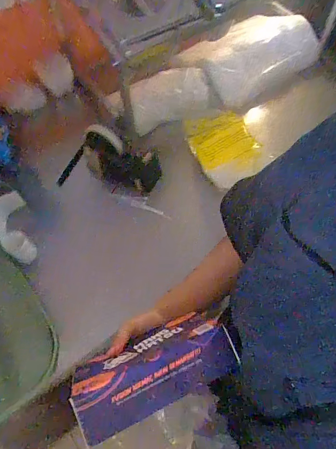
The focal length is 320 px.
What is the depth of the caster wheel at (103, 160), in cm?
65.6
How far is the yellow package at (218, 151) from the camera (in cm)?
70.0
